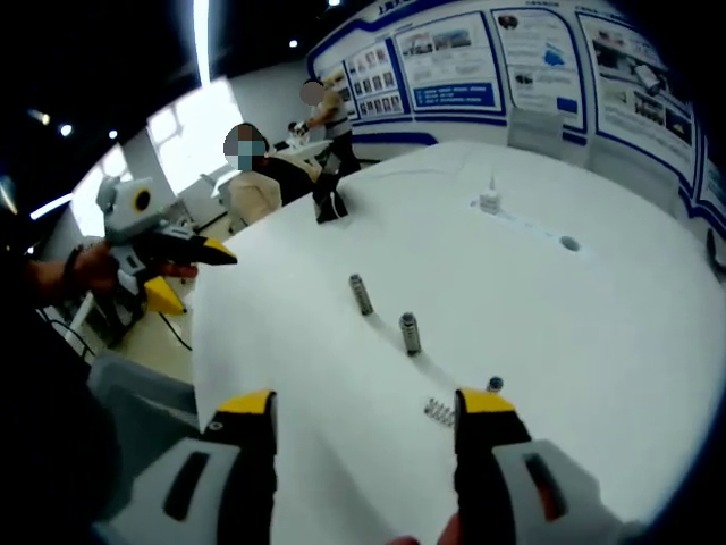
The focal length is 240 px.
Estimate the camera's range to the spot at pixel (342, 480).
A) 31.6cm B) 66.2cm C) 15.1cm D) 138.4cm
C)
Can you estimate how far the spot at pixel (471, 374) is from the spot at pixel (377, 200)?
A) 288.4cm B) 44.1cm C) 154.2cm D) 82.5cm
B)
Estimate how far from the lens the spot at pixel (471, 374) is.
A) 31.6cm B) 20.1cm
B)
Work out how far the spot at pixel (478, 133) is from the camera's viewpoint.
A) 177.3cm B) 284.2cm
A)
